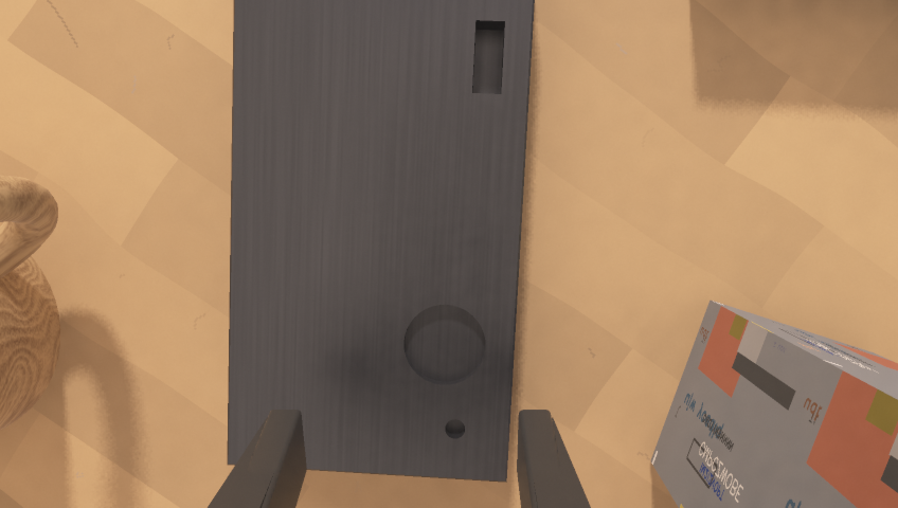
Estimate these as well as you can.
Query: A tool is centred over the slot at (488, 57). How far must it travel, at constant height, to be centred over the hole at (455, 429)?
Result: Roughly 9.1 centimetres.
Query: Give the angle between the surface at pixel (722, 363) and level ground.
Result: Roughly 90 deg.
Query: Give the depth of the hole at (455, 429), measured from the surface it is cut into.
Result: Roughly 0.3 centimetres.
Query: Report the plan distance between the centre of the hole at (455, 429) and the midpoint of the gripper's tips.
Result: Roughly 1.1 centimetres.
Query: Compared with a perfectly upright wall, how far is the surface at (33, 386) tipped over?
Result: Roughly 3 deg.
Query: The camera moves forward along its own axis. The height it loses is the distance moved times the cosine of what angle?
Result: Roughly 7 deg.
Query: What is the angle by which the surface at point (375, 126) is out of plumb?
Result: Roughly 90 deg.
